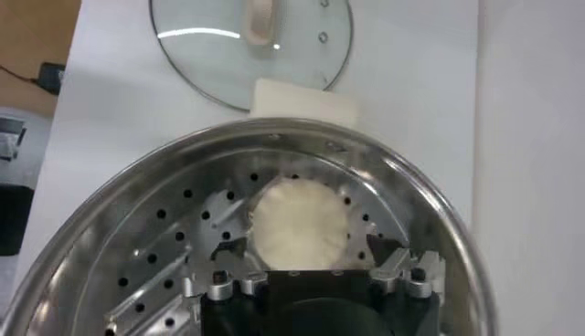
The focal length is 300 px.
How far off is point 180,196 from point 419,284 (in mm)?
179

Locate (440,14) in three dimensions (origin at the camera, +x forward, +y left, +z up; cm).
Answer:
(50.0, -24.3, 26.7)

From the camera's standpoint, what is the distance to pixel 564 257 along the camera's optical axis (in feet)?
1.556

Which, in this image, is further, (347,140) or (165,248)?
(165,248)

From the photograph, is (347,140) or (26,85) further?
(26,85)

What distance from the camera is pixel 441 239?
0.748ft

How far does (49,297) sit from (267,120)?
0.160 meters

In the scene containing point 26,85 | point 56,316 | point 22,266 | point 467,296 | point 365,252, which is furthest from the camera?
point 26,85

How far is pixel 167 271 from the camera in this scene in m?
0.230

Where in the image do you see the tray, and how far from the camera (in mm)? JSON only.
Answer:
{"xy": [175, 247], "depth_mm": 234}

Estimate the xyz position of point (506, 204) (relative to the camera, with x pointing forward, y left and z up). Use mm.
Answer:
(447, -318, -46)

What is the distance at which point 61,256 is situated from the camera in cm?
15.8

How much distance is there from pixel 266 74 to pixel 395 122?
205mm

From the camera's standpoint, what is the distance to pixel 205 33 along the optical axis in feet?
1.340

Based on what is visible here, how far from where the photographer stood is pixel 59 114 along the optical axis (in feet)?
1.184

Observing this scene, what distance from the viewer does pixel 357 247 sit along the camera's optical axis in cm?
26.7

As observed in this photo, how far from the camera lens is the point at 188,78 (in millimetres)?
396

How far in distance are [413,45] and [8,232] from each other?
973 millimetres
